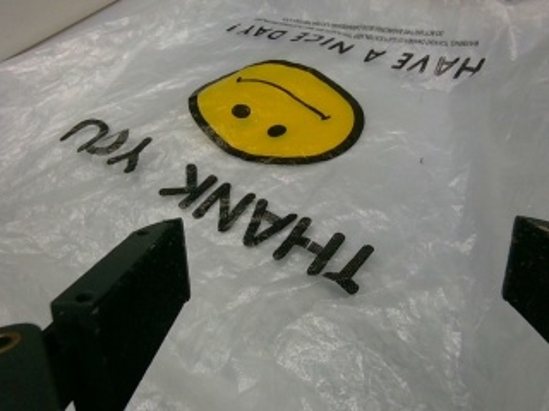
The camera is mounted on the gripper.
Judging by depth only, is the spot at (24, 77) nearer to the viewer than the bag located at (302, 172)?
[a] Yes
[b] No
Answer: [b] No
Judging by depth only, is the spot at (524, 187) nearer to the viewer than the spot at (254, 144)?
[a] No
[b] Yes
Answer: [b] Yes
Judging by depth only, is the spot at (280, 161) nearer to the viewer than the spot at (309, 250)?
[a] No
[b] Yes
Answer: [a] No
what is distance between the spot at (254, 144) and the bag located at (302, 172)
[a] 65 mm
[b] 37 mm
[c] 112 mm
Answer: [b] 37 mm
